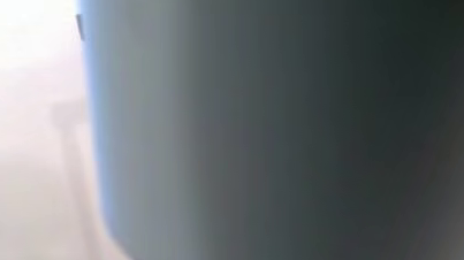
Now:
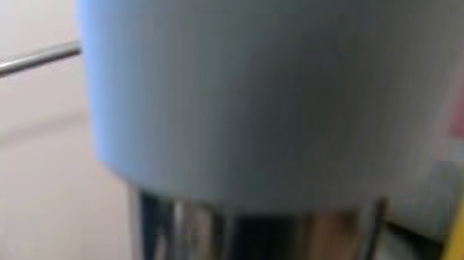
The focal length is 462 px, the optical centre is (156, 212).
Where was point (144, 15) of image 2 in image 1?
moved
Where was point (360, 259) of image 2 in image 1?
on the gripper
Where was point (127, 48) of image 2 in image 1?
moved
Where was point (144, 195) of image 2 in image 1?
on the gripper
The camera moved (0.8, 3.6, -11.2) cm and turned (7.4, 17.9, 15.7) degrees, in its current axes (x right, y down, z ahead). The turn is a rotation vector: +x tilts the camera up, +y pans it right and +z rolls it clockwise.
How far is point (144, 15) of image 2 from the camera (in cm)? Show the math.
Same point in image 1: it moved, so can't triangulate
Depth ≈ 4.7 cm
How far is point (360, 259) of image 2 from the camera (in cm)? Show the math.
Same point in image 1: it moves with the camera, so can't triangulate
Depth ≈ 5.8 cm
